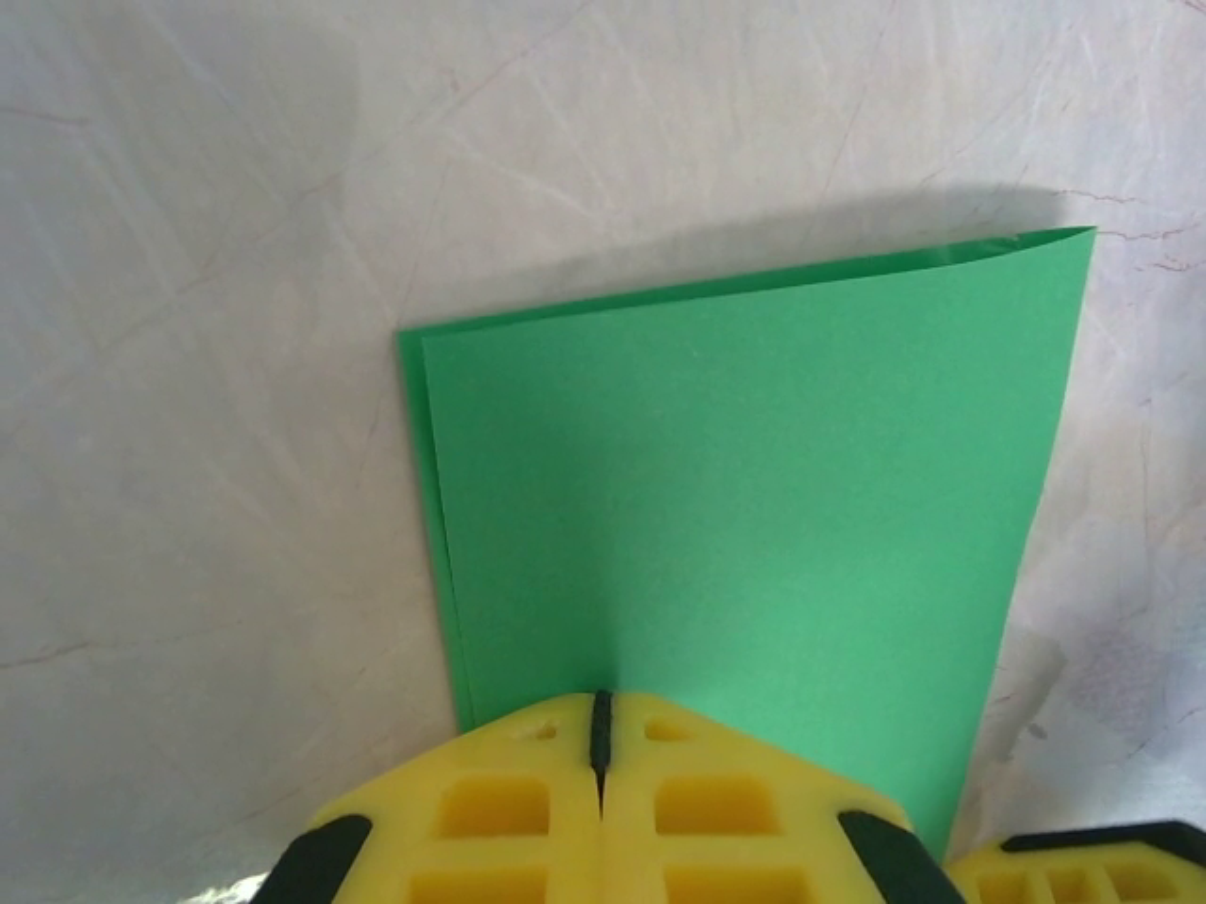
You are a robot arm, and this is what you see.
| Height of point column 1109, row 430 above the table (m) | 0.000 |
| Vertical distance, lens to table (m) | 0.058 |
